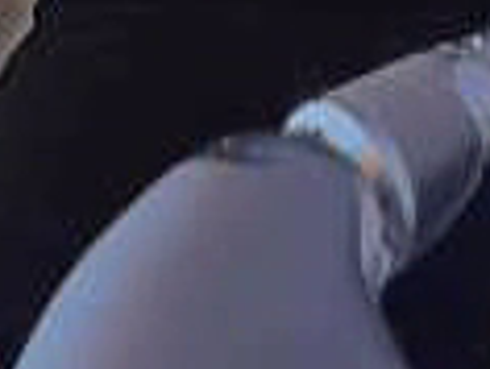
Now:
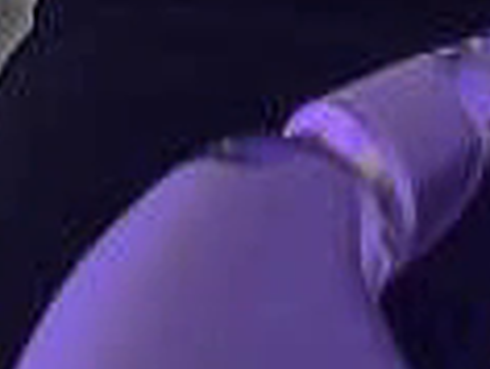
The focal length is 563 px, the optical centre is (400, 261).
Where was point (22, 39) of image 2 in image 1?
[23, 39]
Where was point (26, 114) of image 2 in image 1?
[27, 113]
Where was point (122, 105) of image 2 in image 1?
[122, 104]
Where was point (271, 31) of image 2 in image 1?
[271, 29]
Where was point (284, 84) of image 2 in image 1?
[284, 83]
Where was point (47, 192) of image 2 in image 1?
[48, 192]
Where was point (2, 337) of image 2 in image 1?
[3, 337]
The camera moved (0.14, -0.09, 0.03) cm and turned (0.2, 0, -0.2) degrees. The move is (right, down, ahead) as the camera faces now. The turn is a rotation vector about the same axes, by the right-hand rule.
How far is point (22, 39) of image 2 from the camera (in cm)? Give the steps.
Match in image 1: (23, 39)
Lens distortion: too large to triangulate
Depth by eye ≈ 130.8 cm
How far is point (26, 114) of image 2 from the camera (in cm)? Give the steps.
Match in image 1: (27, 113)
Lens distortion: too large to triangulate
Depth by eye ≈ 113.3 cm
